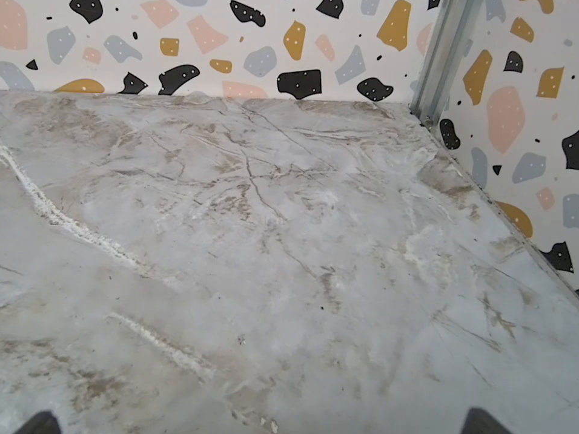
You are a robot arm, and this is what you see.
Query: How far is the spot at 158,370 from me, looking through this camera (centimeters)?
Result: 20.7 cm
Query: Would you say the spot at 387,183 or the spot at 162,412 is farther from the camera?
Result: the spot at 387,183
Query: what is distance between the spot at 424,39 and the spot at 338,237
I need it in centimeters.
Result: 32.4 cm
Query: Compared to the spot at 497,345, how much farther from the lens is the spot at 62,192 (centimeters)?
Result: 4.3 cm
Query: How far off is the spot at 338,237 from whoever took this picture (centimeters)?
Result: 30.4 cm
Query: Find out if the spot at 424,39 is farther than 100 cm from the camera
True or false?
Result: false
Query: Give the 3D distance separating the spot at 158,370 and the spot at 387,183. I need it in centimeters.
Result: 24.3 cm
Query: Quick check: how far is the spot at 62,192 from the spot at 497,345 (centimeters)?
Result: 30.8 cm
